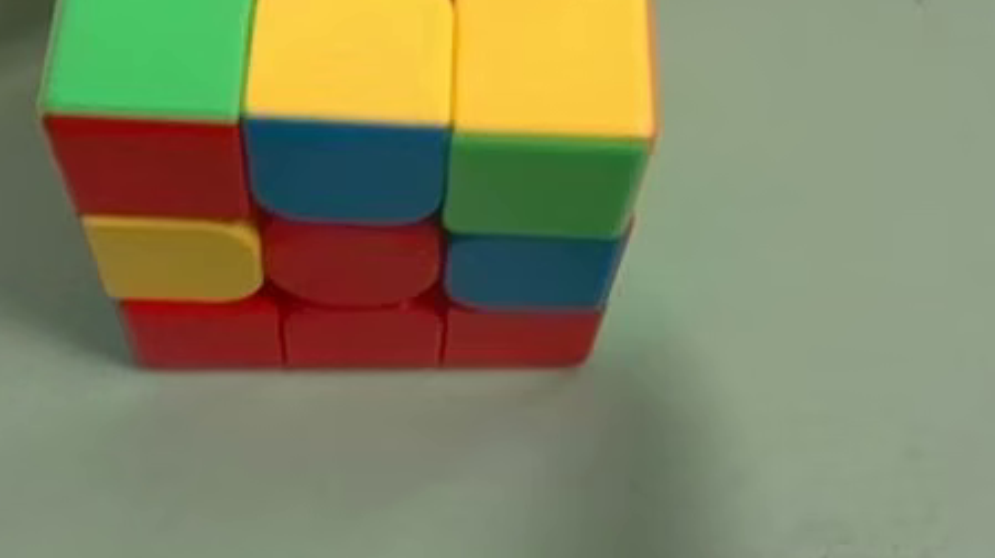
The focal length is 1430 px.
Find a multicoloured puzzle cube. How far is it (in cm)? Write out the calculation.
Position in the image: (349, 34)
Edge pixels: (54, 26), (650, 26)
Apparent size = 650 - 54 = 596 px
Actual size: about 5.5 cm
Depth = focal length * actual size / apparent size = 1430 * 5.5 / 596 = 13.2 cm
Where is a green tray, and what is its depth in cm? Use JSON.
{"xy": [956, 519], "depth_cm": 16.6}
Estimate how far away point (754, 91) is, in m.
0.197
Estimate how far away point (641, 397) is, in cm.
17.4
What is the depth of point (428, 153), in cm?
13.1
